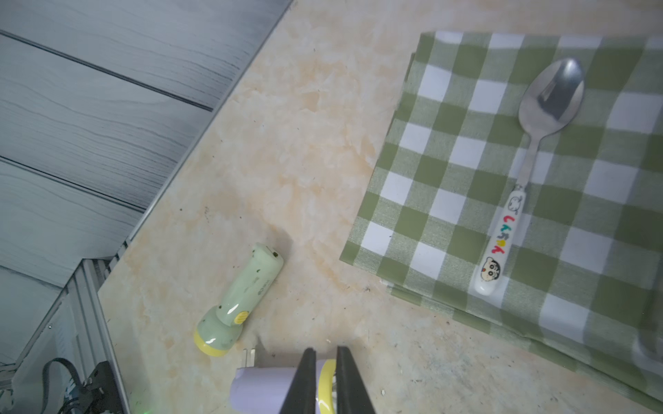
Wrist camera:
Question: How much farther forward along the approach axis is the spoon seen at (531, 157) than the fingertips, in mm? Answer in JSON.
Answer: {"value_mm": 124}

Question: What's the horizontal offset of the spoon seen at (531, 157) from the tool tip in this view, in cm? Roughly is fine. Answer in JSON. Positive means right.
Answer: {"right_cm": 16}

